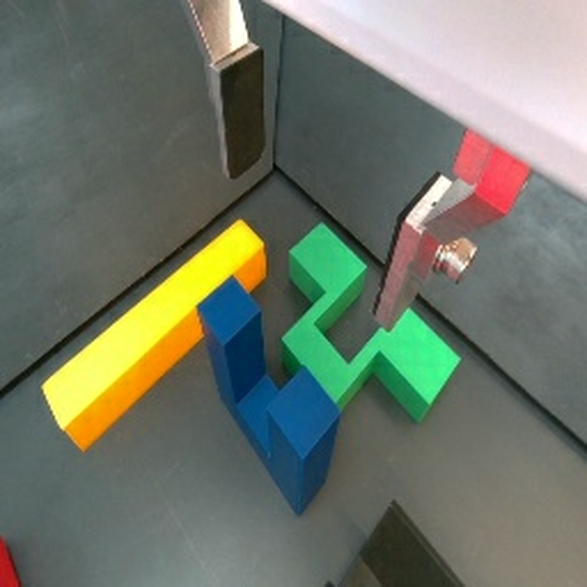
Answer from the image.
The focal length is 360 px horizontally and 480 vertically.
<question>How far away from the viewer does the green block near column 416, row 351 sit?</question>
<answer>~29.5 centimetres</answer>
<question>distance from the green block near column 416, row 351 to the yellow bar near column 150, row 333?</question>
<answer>~21.9 centimetres</answer>
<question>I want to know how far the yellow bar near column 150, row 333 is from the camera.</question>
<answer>~29.4 centimetres</answer>
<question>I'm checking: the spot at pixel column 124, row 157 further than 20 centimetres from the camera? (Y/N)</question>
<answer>Y</answer>
